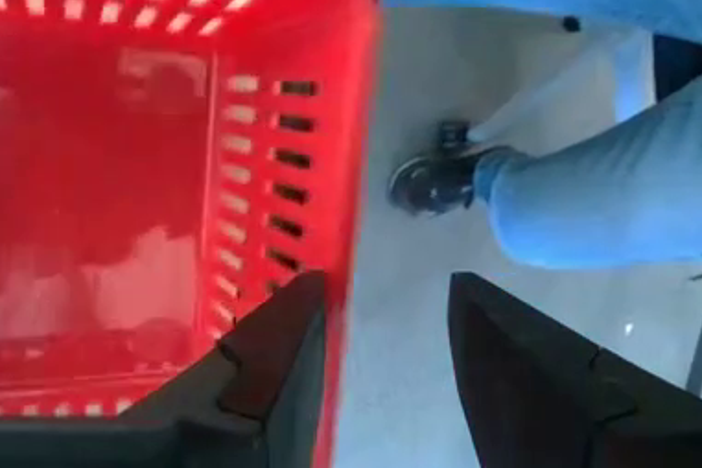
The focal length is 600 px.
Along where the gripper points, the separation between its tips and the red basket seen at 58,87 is 45 millimetres.
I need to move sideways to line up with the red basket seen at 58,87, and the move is 78 millimetres left.
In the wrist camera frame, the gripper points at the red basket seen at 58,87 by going up.
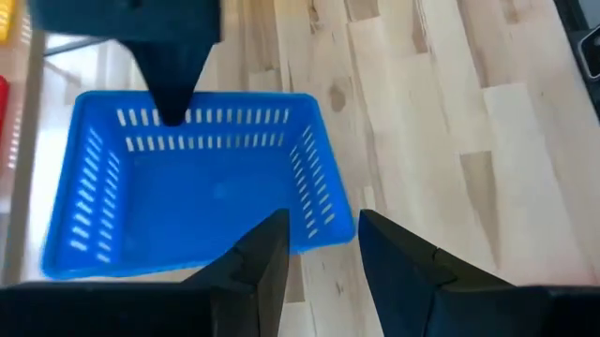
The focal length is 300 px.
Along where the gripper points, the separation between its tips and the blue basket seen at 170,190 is 108 millimetres.
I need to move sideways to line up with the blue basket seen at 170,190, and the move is 108 millimetres left.
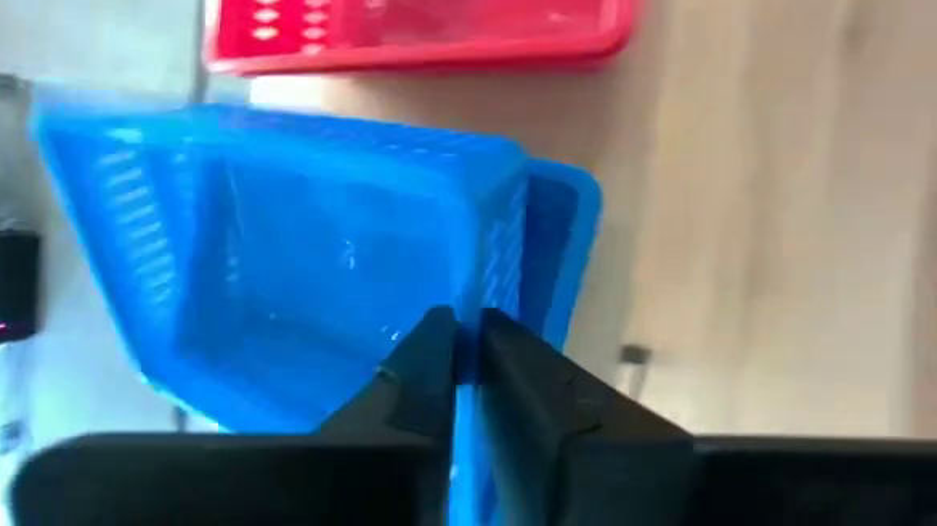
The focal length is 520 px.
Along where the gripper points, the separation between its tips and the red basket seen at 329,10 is 171 millimetres.
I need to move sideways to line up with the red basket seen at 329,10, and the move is 57 millimetres left.
